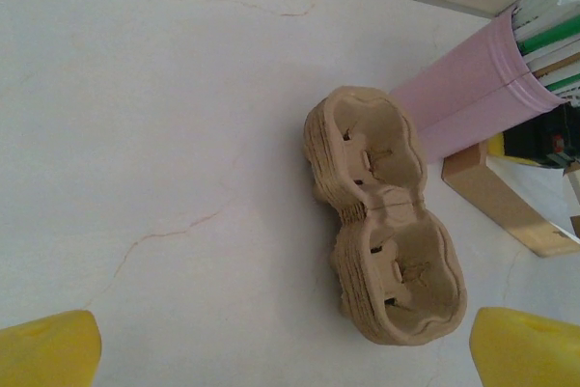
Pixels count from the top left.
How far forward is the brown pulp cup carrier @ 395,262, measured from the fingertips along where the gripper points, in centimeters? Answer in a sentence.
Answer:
The axial distance from the jaws to the brown pulp cup carrier @ 395,262 is 21.1 centimeters.
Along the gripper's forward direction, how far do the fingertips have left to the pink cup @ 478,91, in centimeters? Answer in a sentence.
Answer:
The pink cup @ 478,91 lies ahead of the gripper tips, along the gripper axis, by 29.2 centimeters.
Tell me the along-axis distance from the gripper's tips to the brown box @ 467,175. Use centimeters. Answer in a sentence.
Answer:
Along the tool axis, the brown box @ 467,175 sits beyond the tool tip by 33.9 centimeters.
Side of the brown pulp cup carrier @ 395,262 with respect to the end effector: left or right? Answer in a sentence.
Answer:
To grasp the brown pulp cup carrier @ 395,262, the jaws have to slide right.
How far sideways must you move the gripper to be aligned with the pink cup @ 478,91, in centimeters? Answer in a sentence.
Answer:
The lateral offset of the pink cup @ 478,91 from the gripper fingertips is 18.5 centimeters right.
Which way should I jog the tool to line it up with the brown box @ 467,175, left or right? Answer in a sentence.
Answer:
To bring the tool in line with the brown box @ 467,175, nudge it right.
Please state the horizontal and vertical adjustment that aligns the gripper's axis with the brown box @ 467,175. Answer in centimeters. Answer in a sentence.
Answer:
It's 21.8 centimeters right and 10.8 centimeters down in the gripper's frame.
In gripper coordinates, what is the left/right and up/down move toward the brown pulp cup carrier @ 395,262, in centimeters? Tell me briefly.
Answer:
Move 10.3 centimeters right and 13.8 centimeters down.
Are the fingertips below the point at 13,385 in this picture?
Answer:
No.
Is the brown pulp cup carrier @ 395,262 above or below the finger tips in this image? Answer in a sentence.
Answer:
The brown pulp cup carrier @ 395,262 appears above the finger tips in the image.
